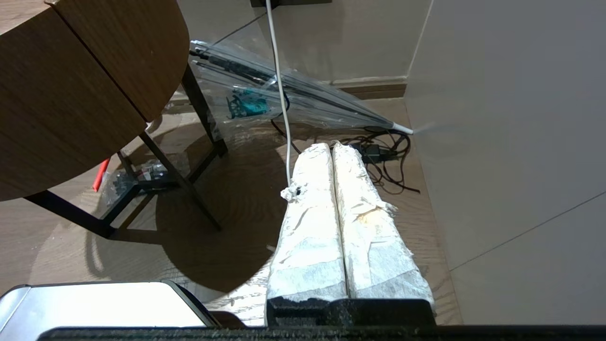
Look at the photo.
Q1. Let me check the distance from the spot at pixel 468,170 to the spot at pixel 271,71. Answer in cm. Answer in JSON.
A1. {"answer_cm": 48.3}

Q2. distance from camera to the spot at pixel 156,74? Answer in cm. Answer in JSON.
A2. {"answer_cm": 34.0}

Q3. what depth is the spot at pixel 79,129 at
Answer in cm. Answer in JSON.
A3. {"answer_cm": 29.9}

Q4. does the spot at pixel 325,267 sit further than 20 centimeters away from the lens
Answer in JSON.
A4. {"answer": false}

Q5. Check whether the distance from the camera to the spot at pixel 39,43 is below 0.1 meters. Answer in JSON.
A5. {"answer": false}

